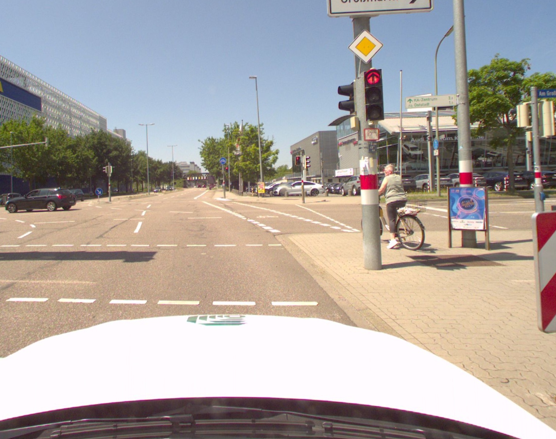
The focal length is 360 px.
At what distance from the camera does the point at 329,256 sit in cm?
732

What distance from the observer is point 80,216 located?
15.7 metres

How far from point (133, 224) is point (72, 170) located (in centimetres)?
6290

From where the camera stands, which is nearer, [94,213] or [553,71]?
[94,213]

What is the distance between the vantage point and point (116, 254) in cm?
706

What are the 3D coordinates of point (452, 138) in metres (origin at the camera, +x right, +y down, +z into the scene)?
(19.41, -9.29, 44.70)

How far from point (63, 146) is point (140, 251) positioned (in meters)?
61.1

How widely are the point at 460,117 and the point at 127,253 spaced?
73.8 ft

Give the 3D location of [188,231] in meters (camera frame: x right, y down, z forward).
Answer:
(-2.69, 0.37, 10.54)

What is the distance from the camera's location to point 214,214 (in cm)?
1606

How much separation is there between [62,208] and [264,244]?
16.4m

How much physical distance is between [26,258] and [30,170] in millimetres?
54981

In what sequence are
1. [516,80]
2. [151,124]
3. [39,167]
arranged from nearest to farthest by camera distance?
1. [516,80]
2. [151,124]
3. [39,167]

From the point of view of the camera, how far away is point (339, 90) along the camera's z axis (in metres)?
6.51

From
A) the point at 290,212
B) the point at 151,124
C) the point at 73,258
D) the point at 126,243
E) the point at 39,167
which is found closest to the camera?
the point at 73,258

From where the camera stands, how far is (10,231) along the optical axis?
419 inches

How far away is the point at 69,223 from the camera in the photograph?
12.7 m

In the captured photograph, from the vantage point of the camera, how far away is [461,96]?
80.3 ft

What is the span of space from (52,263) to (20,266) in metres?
0.55

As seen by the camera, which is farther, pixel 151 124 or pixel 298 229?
pixel 151 124

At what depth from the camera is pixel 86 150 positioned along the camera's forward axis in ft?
229

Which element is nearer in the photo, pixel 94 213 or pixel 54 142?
pixel 94 213

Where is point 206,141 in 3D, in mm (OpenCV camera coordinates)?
(-13455, -14356, 65011)
